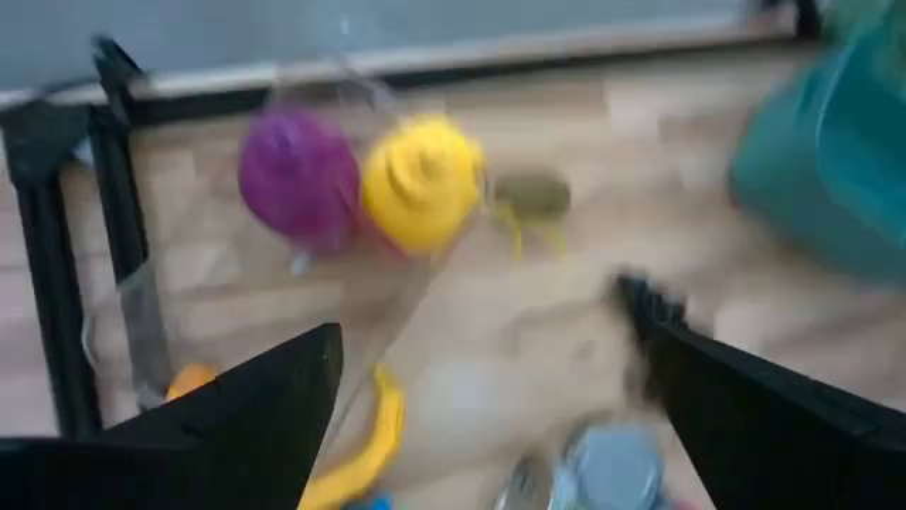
If the purple bottle seen at (297, 160) were shoved to the right across the picture, would it head toward the edge or the middle? the middle
A gripper heading camera-left to come level with the purple bottle seen at (297, 160) halts here. Which error is this, overshot or stopped short? stopped short
Scanning the gripper right-to-left across the camera view, does it line up with the banana seen at (344, 483) before or after crossing where it is now? after
